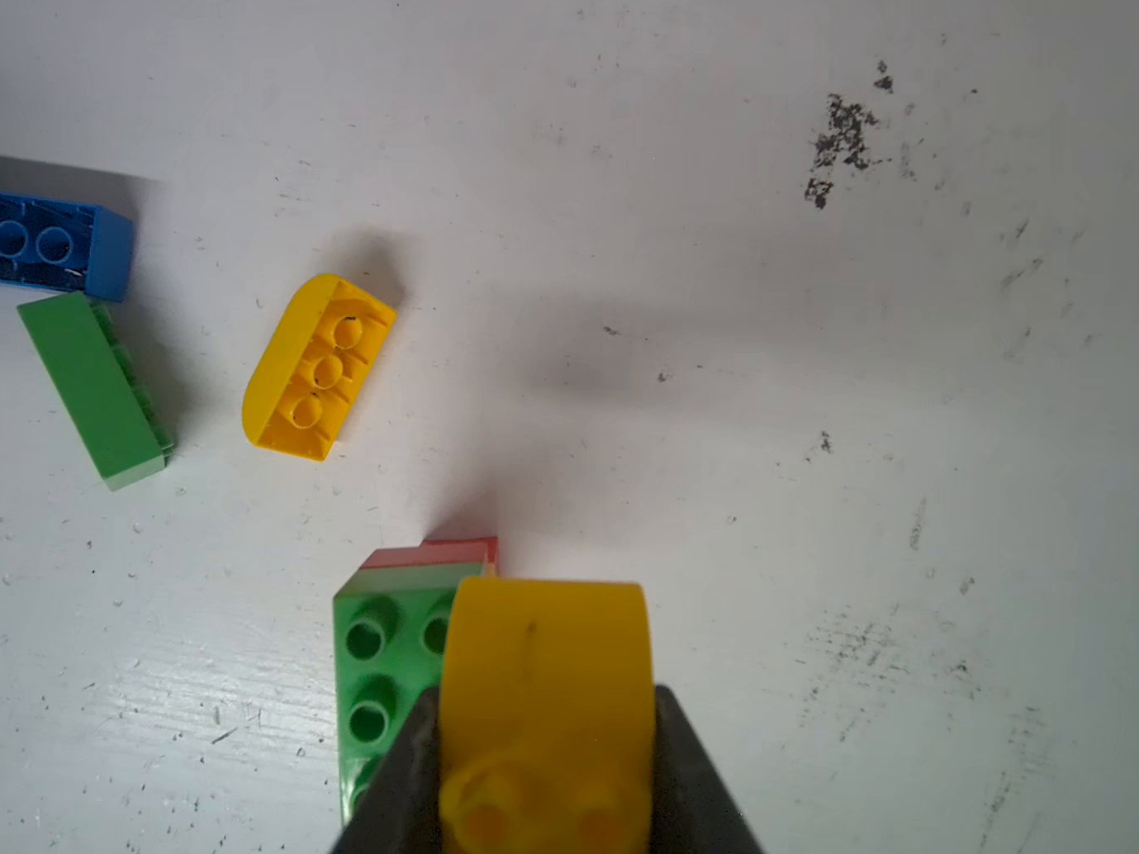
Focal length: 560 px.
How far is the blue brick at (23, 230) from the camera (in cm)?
20.0
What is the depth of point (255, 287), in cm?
23.0
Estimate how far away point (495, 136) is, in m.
0.238
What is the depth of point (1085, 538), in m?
0.251
